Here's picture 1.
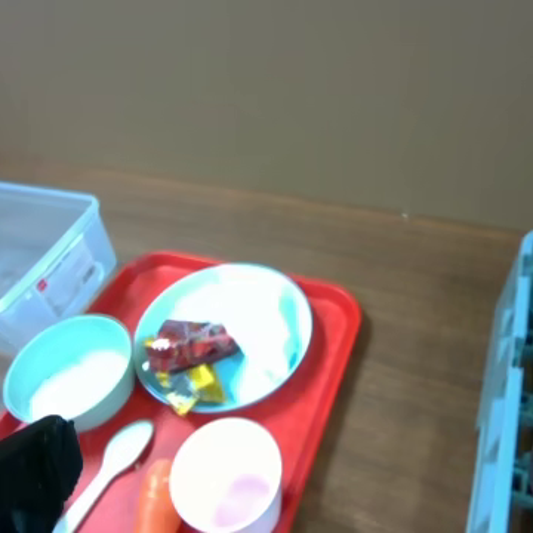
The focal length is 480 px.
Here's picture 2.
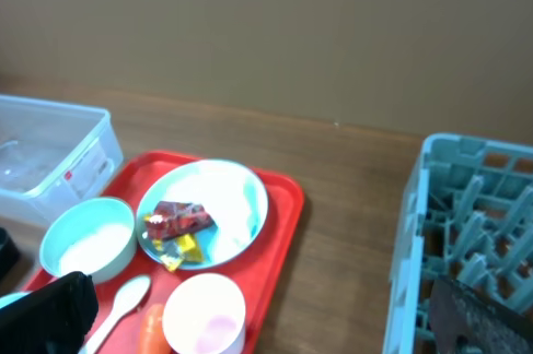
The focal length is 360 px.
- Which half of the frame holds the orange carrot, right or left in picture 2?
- left
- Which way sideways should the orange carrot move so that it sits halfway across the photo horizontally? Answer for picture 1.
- right
